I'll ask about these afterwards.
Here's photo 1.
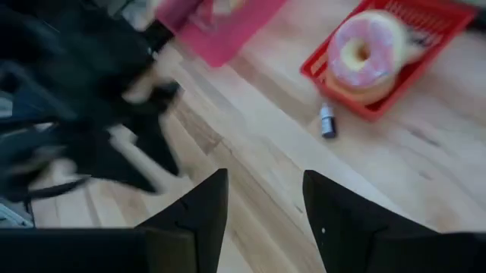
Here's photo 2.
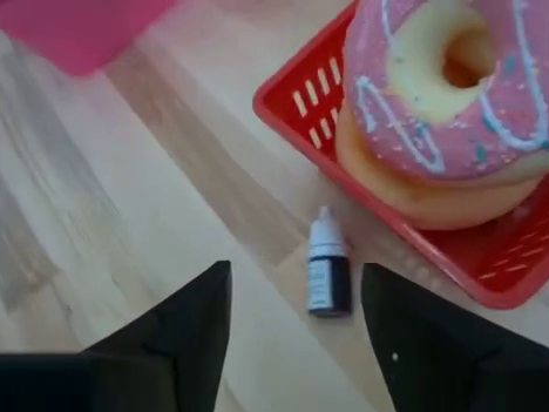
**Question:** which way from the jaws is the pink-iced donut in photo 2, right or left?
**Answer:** right

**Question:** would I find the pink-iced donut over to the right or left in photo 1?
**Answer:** right

